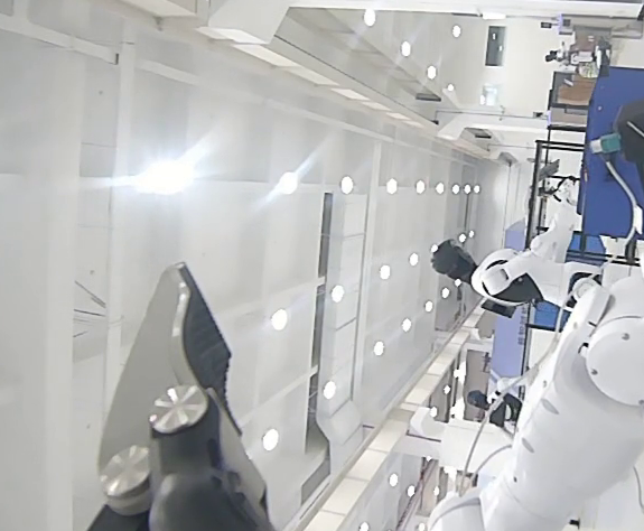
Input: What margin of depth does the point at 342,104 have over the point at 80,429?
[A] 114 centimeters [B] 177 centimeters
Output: B
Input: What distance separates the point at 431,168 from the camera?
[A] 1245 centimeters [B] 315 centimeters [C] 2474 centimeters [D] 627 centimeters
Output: D
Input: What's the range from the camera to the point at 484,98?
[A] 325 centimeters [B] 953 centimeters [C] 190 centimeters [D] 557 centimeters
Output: D
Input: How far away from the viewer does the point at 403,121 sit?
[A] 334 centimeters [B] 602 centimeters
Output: B
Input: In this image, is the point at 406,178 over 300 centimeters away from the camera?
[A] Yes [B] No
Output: A
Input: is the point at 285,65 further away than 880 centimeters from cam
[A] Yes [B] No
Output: B
